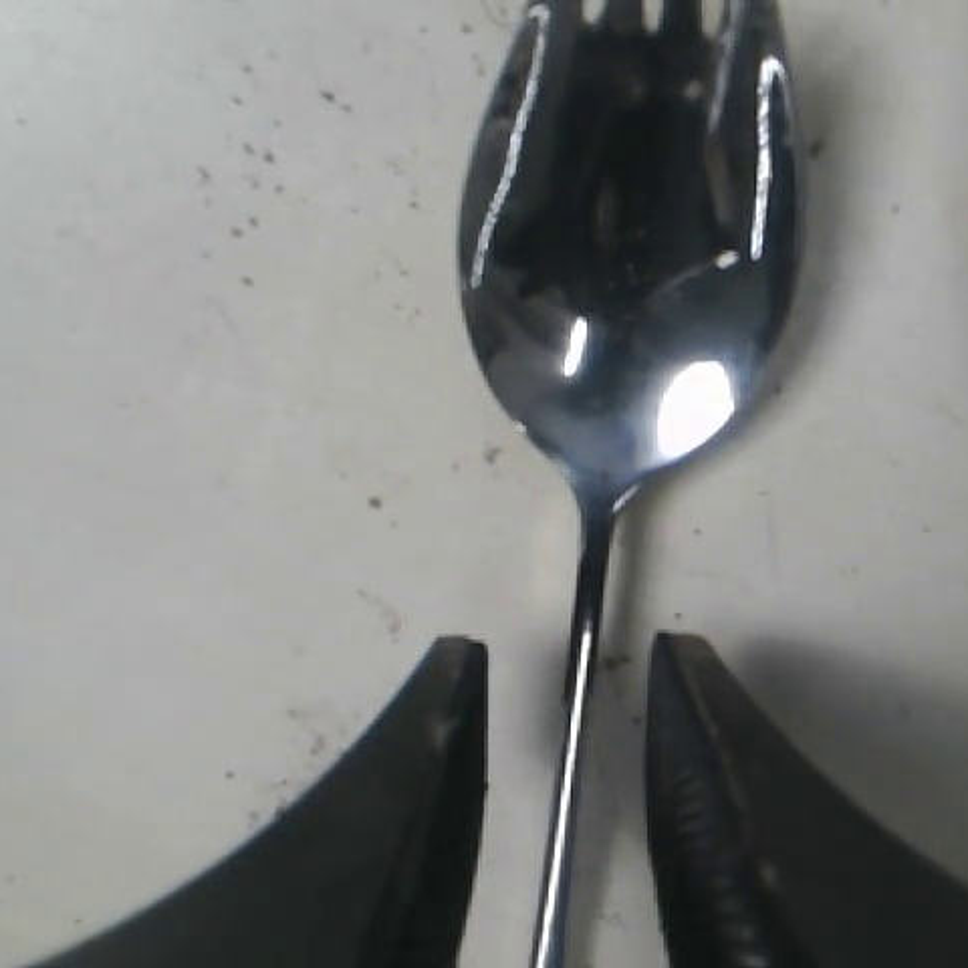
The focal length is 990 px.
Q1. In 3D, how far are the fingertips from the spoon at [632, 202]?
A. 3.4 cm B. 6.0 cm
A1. B

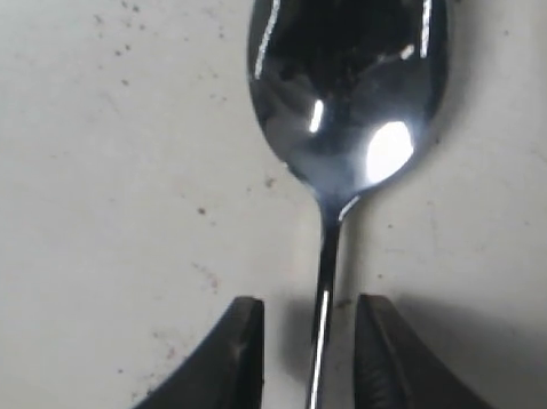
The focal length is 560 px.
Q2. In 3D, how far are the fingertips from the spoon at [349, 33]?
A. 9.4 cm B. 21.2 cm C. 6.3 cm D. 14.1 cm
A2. C

